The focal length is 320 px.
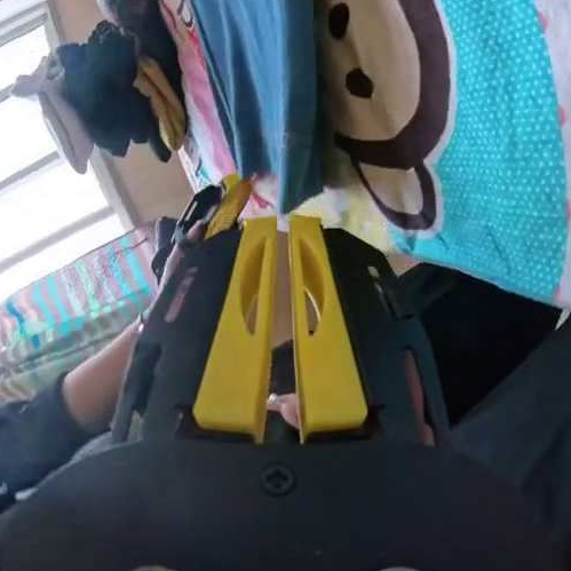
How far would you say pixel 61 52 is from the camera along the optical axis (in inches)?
16.38

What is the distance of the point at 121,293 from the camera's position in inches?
50.63

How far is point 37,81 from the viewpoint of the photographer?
1.296ft

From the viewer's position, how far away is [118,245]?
4.267ft

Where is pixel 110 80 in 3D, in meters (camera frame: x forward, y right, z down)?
(0.460, -0.330, -0.369)

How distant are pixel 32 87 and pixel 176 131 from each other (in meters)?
0.297

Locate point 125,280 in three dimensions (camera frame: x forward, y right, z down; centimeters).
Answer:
(129.6, -69.5, -0.4)

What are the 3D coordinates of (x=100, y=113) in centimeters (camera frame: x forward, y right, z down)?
(49.0, -35.8, -31.5)

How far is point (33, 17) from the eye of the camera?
0.852m

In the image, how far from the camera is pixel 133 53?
1.458 ft

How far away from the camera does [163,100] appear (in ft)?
1.638

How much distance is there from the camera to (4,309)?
3.417 feet

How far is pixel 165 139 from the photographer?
580 millimetres
